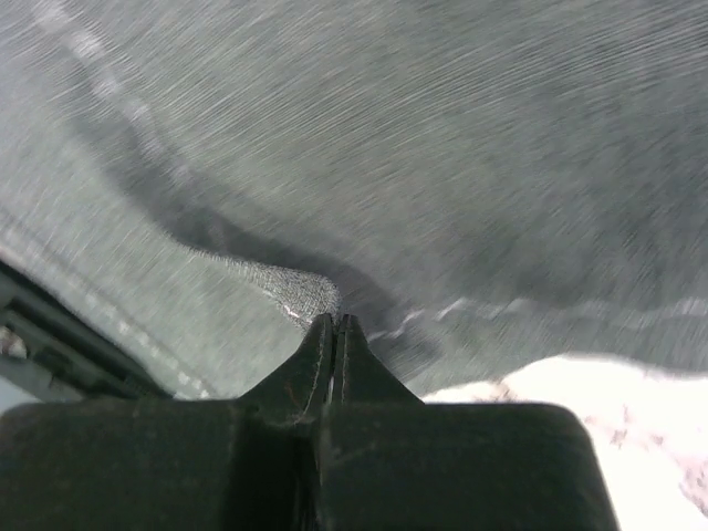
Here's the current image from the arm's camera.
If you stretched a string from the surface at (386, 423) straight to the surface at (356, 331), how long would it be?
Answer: 9.2 cm
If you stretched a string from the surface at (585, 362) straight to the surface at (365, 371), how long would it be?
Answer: 11.2 cm
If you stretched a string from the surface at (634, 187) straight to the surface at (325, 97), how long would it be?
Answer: 9.2 cm
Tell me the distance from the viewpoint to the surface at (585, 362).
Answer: 16.4 cm
